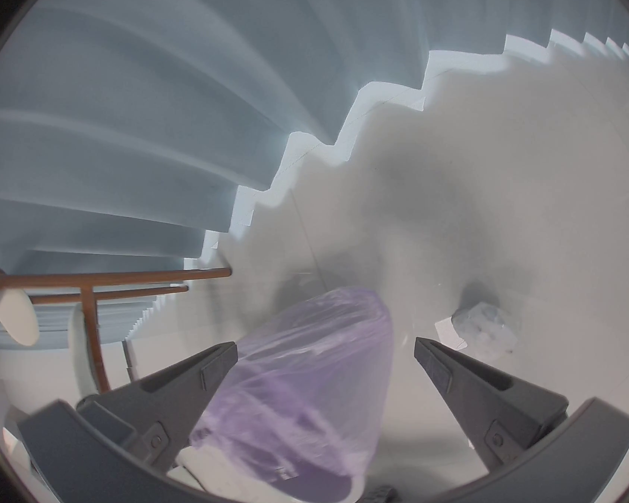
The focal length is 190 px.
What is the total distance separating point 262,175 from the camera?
0.41 metres

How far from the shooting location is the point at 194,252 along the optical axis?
0.62 m

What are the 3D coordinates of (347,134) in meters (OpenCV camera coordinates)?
(0.072, -0.265, 0.393)

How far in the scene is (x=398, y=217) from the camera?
32.9 cm

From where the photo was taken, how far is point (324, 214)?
412mm

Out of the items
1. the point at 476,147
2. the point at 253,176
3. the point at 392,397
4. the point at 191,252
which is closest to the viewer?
the point at 476,147

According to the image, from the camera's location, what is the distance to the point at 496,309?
0.588ft

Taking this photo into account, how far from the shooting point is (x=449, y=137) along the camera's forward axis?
279mm

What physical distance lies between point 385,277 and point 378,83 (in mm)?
441

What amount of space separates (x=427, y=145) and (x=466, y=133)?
0.267 feet

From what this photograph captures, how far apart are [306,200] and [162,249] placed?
18.79 inches

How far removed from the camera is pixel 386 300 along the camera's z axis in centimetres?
33.1

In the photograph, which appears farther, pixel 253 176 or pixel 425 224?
pixel 253 176

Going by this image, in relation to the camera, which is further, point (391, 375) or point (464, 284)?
point (391, 375)

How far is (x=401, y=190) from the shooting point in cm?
32.7

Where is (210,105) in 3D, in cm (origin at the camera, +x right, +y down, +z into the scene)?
(-17.9, -24.6, 25.7)

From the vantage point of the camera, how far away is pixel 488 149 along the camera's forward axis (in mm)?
240

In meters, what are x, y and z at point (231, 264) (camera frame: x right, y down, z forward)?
(-0.259, 0.041, 0.578)

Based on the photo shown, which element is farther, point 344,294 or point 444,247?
point 344,294

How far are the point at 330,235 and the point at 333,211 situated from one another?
0.05 meters

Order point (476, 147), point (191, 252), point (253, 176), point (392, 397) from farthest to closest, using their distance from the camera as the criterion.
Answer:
1. point (191, 252)
2. point (253, 176)
3. point (392, 397)
4. point (476, 147)

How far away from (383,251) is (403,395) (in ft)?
0.93

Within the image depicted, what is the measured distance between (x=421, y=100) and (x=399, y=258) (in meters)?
0.34
